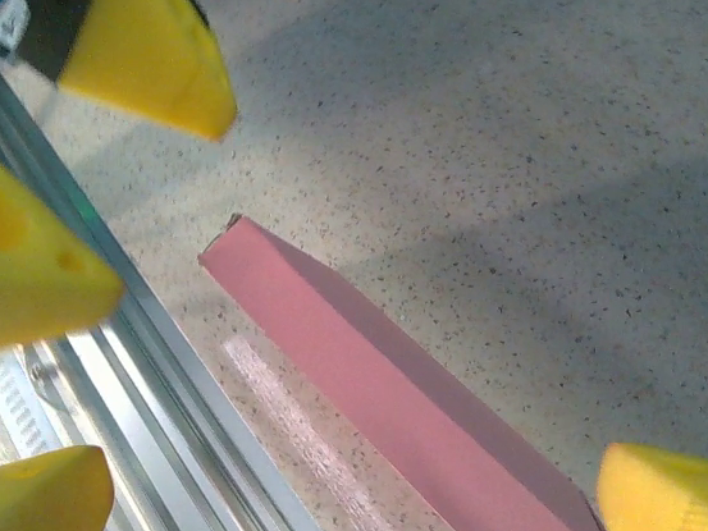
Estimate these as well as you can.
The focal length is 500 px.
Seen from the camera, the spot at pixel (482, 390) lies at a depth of thirty centimetres.
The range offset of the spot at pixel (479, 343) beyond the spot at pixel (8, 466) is twenty-two centimetres.
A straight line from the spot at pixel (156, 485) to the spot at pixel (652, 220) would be thirty-seven centimetres long.
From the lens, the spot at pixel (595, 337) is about twenty-eight centimetres away.
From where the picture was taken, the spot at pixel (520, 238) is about thirty-one centimetres away.
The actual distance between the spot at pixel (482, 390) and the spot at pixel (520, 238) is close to ten centimetres.
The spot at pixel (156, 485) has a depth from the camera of thirty-five centimetres.
